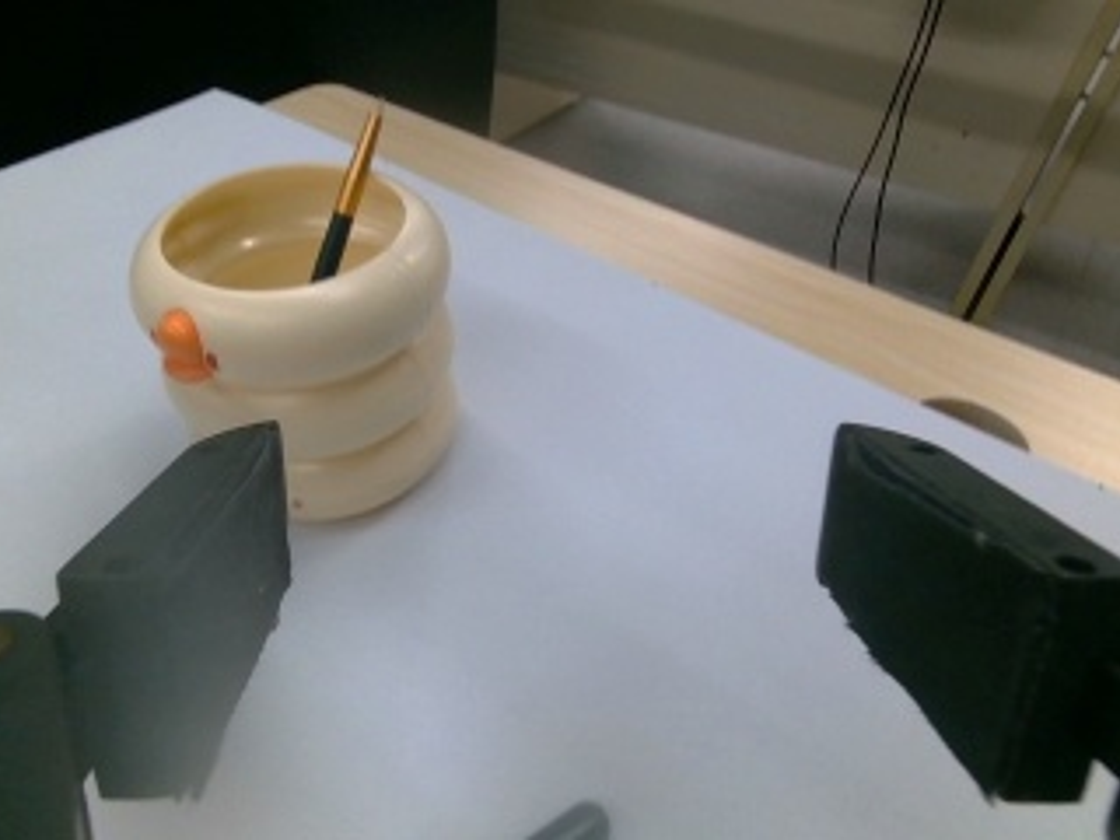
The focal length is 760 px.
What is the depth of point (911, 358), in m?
0.370
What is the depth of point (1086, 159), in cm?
112.7
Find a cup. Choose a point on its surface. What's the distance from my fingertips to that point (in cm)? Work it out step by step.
Where the fingertips would meet: pixel (549, 463), depth ≈ 11.2 cm
Cup: pixel (316, 358), depth ≈ 22.1 cm
Forward = object depth − fingertip depth = 22.1 − 11.2 = 10.9 cm
Right of the fingertips ≈ -5.9 cm
Down from the fingertips ≈ -2.4 cm
Distance = √(forward² + right² + down²) = √(10.9² + (-5.9)² + (-2.4)²) = 12.6 cm
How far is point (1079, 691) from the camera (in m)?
0.065
